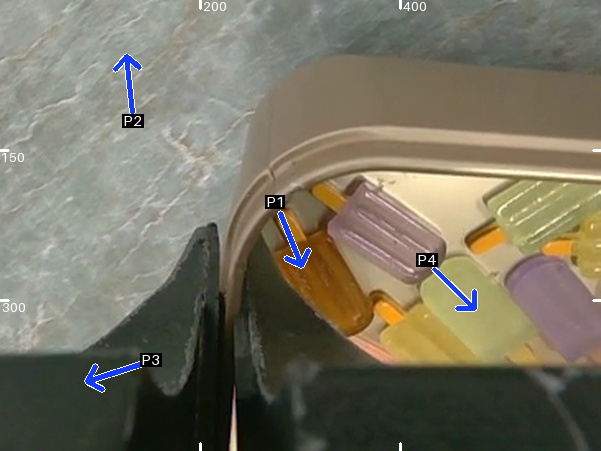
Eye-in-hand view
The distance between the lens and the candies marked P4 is seven inches.
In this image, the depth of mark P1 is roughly six inches.
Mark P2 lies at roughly eight inches from the camera.
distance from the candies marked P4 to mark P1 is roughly two inches
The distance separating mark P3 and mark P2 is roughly seven inches.
